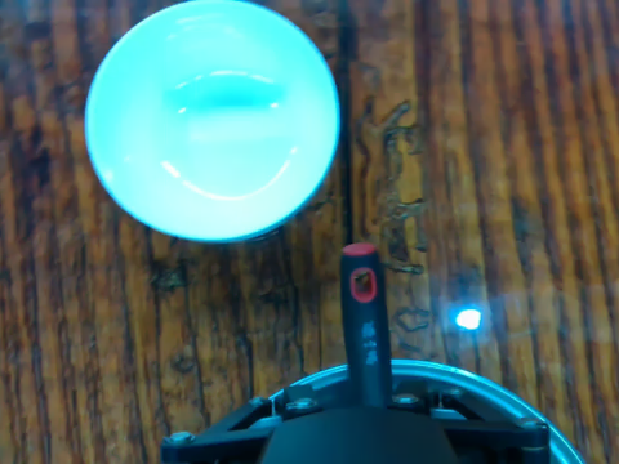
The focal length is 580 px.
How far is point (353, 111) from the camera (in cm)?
44.9
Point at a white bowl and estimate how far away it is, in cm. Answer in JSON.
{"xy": [214, 98], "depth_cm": 42.6}
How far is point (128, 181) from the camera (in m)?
0.374
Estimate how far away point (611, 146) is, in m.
0.461
